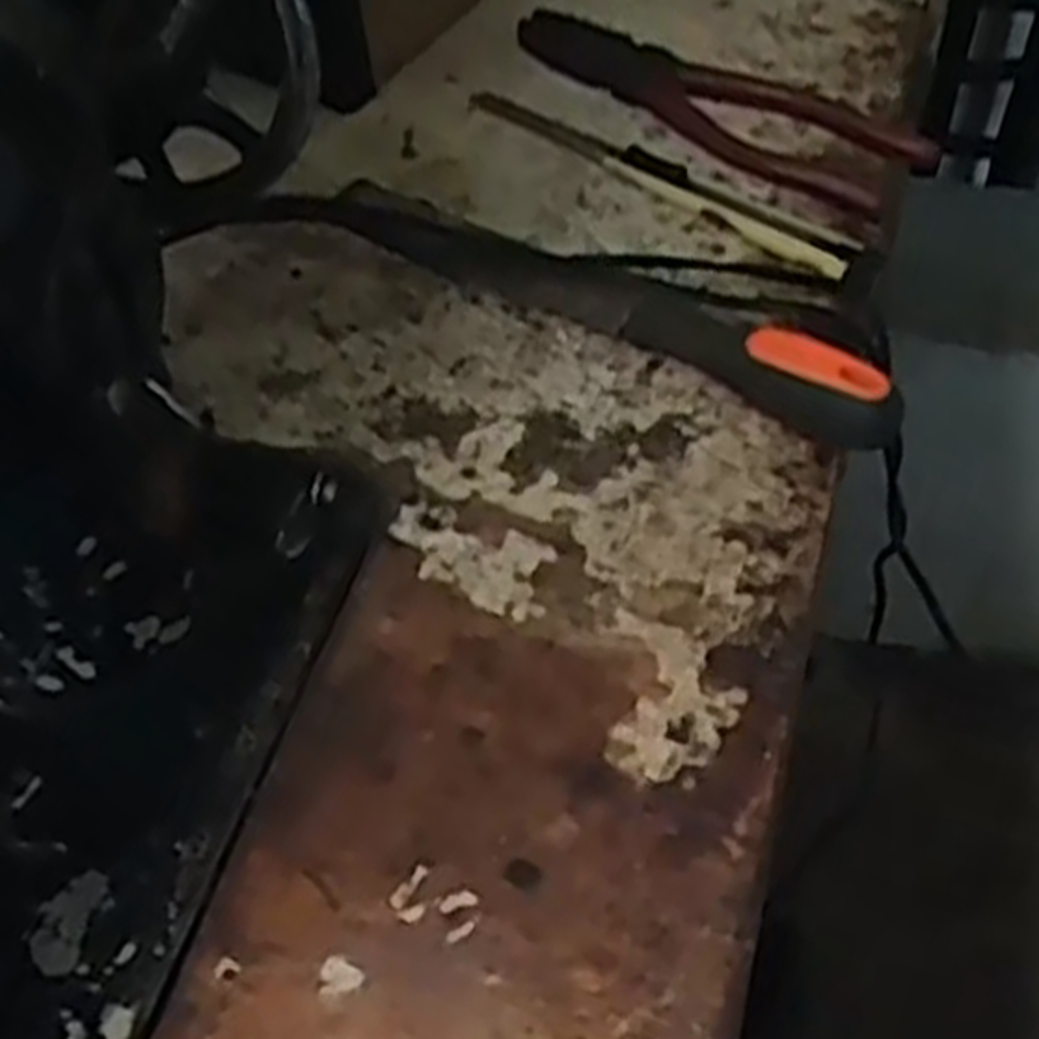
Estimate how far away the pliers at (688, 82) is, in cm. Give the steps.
Opposite edges: (522, 18), (931, 170)
Physical size across the line of sight ≈ 19.8 cm
Size in the image = sqrt((931 - 522)^2 + (170 - 18)^2) = 436 px
Focal length ≈ 1410 px
Depth = focal length * physical size / size in the image = 1410 * 19.8 / 436 = 64.0 cm
